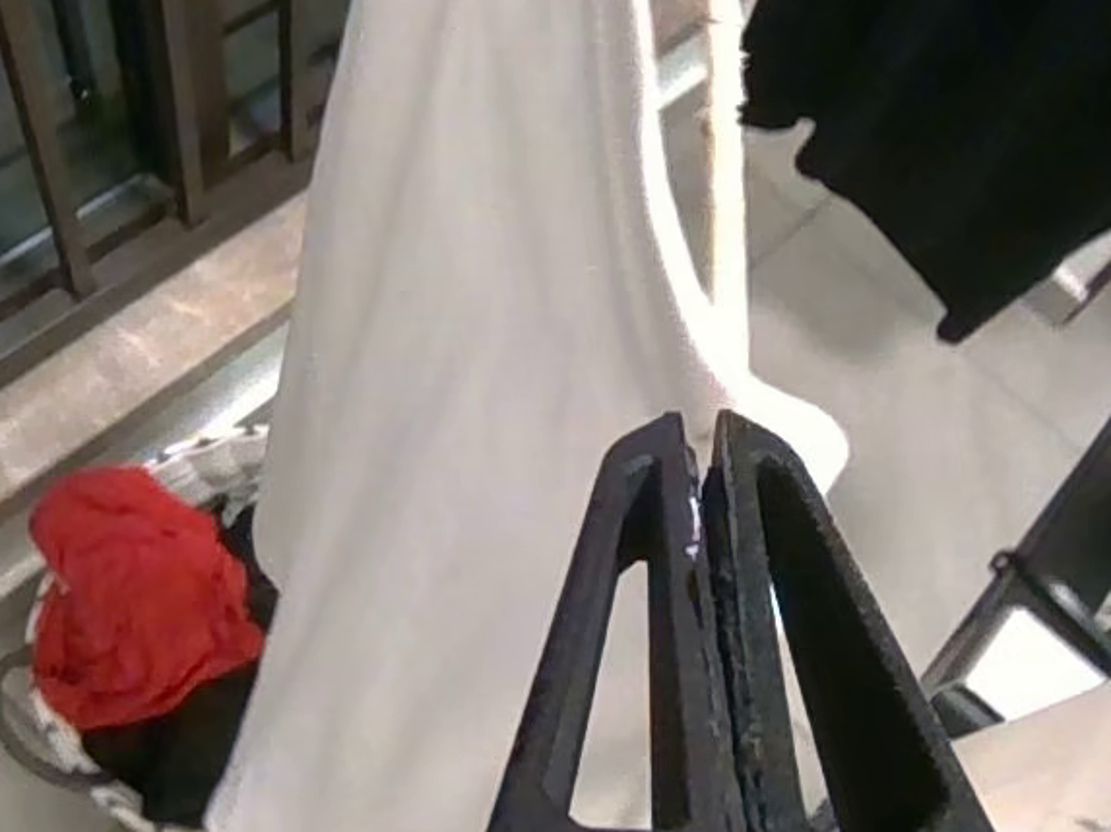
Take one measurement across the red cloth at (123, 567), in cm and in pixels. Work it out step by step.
Real span ≈ 20.3 cm
Opposite edges: (95, 469), (165, 713)
Span in pixels = sqrt((165 - 95)^2 + (713 - 469)^2) = 254 px
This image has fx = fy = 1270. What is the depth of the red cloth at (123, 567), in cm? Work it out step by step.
Depth = focal length * real span / span in pixels = 1270 * 20.3 / 254 = 101.5 cm
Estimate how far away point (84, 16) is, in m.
0.975
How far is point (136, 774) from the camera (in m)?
1.010
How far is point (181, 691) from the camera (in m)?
0.995
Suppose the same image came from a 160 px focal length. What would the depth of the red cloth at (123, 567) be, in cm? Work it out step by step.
Depth = focal length * real span / span in pixels = 160 * 20.3 / 254 = 12.8 cm
